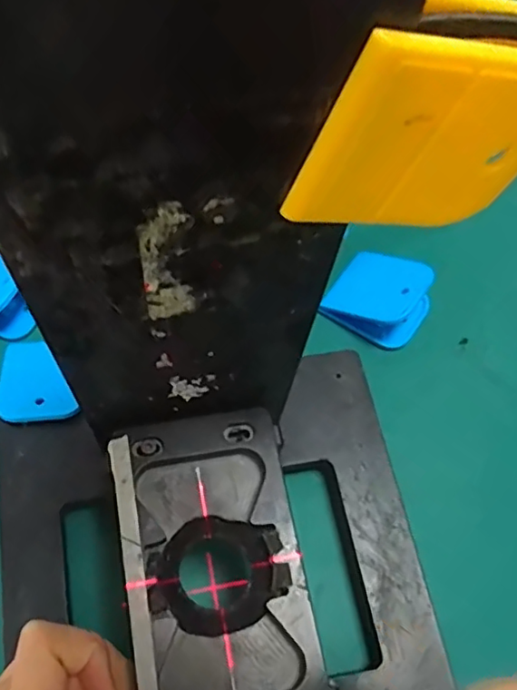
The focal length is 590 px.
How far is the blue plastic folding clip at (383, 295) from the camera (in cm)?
34.6
